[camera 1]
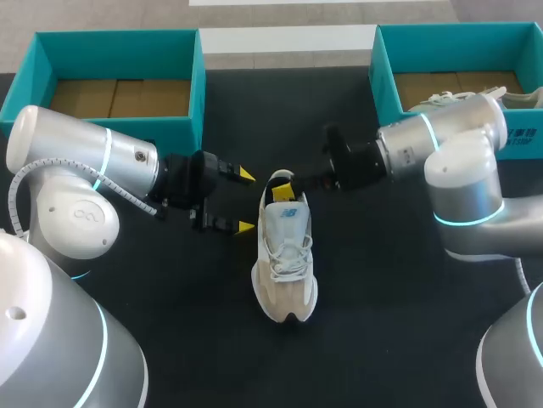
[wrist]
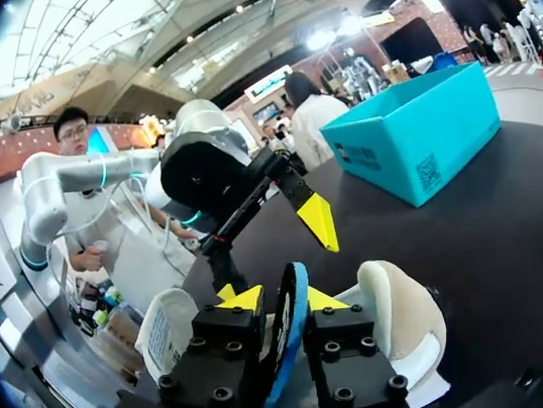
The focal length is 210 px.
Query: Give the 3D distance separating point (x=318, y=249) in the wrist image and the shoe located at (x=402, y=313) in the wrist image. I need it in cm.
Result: 28.0 cm
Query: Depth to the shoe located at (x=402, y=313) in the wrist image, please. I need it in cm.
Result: 7.3 cm
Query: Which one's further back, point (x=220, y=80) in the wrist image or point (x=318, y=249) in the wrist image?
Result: Point (x=220, y=80) in the wrist image
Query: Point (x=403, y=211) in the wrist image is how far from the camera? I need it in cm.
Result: 27.7 cm
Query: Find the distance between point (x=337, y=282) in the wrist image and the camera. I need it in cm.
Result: 25.5 cm
